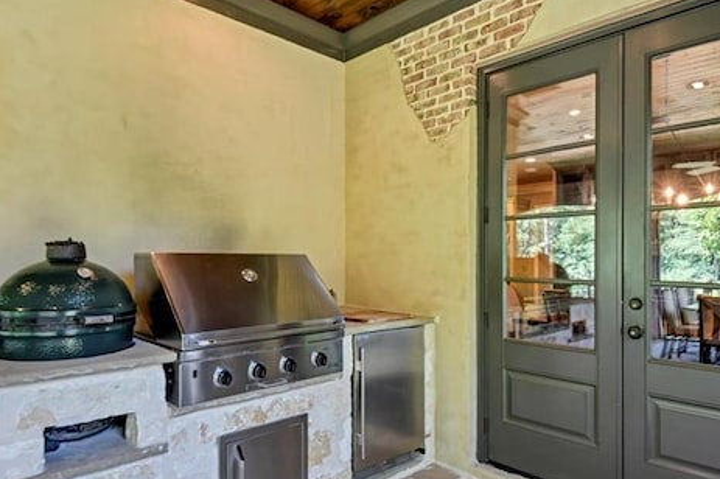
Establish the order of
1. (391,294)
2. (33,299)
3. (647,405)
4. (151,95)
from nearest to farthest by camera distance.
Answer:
(33,299) < (647,405) < (151,95) < (391,294)

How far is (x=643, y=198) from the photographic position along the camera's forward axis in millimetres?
2490

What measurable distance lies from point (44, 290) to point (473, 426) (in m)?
2.54

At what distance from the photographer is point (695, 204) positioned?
2351mm

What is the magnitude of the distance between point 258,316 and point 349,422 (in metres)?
0.87

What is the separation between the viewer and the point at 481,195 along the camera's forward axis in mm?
3127

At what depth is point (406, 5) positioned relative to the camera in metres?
3.52

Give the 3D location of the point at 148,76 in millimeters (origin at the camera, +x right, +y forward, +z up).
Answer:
(-1260, 2899, 960)

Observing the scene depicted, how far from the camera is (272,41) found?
3.59 metres

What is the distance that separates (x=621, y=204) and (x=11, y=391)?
9.24 feet

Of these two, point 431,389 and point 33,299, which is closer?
point 33,299

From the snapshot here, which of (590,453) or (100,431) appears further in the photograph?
(590,453)

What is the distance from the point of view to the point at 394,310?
3570 mm

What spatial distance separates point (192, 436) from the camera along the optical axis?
205 cm

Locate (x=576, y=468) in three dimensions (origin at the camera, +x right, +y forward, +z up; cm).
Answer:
(120, 266, -128)

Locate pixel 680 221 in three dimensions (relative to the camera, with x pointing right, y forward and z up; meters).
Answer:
(1.55, 2.39, 0.08)

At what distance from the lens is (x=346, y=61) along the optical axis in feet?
13.3

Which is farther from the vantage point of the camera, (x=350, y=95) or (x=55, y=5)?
(x=350, y=95)

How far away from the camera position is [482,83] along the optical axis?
3.16 m

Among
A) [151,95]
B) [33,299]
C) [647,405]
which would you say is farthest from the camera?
[151,95]

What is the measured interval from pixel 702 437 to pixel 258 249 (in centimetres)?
274

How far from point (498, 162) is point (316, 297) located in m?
1.42

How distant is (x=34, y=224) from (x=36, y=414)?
1.17 m
